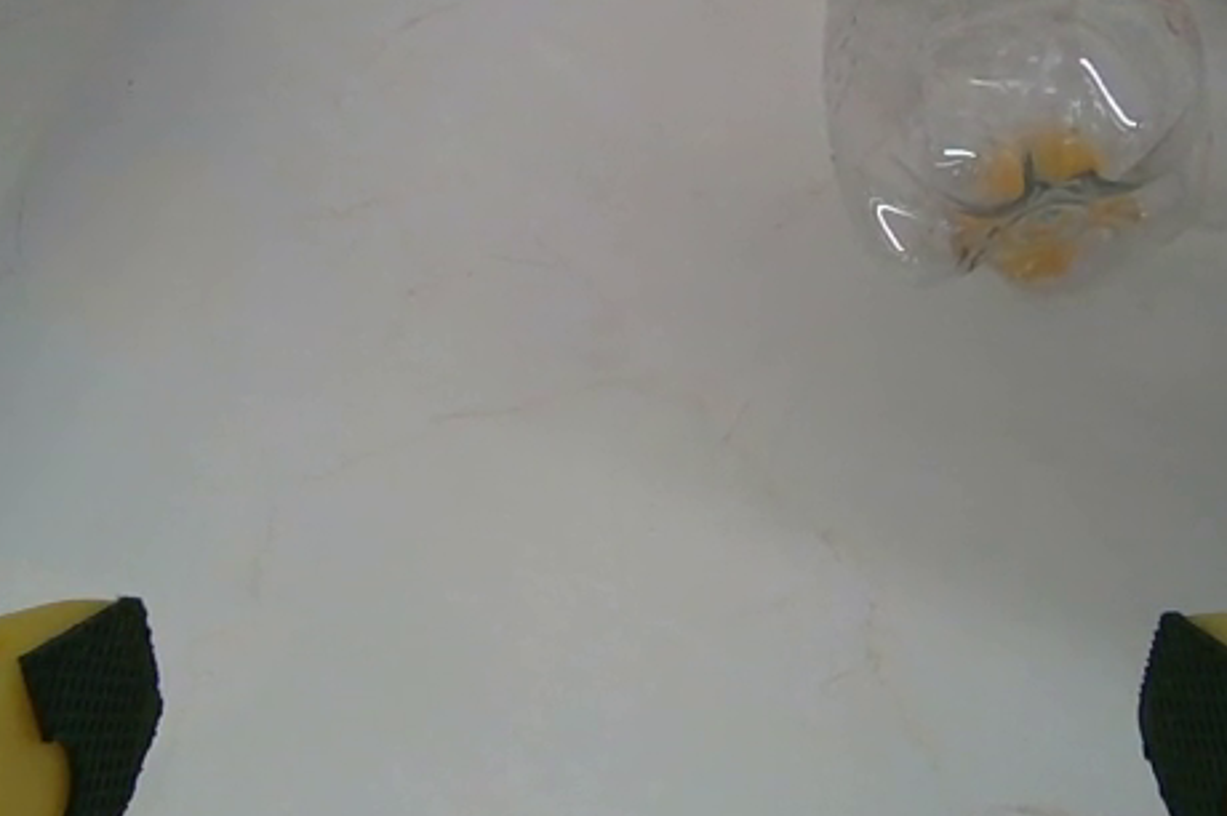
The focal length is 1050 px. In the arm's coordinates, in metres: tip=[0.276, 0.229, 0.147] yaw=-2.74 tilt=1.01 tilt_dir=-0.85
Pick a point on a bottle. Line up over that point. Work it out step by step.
Bottle: at (1009, 62)
Spot straight below the gripper: (955, 739)
Offset right in the image ≈ 0.035 m
Offset up in the image ≈ 0.107 m
Image right, in the arm's axes = (cos(yaw), sin(yaw)) = (cos(-2.74), sin(-2.74)) = (-0.920, -0.391)
Image up, in the arm's axes = (-sin(yaw), cos(yaw)) = (0.391, -0.920)
Move = offset right * image right + offset up * image up = 0.035 * (-0.920, -0.391) + 0.107 * (0.391, -0.920) = (0.010, -0.112) m
Target = tip + move = (0.276, 0.229) + (0.010, -0.112) = (0.286, 0.117) m
Distance to move = sqrt(0.010^2 + (-0.112)^2) = 0.112 m
Lined up to begin with (within 0.02 m)? 0.112 >= 0.02, so no
